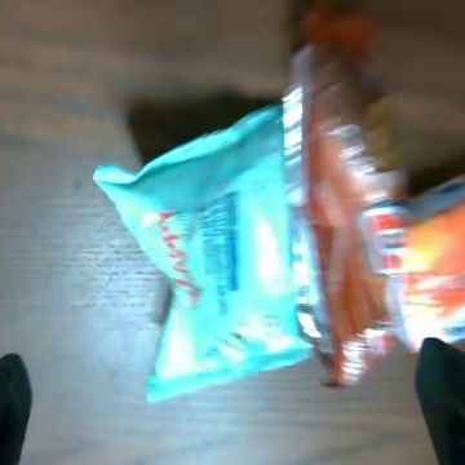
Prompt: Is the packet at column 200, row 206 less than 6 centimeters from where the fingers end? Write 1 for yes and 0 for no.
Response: 0

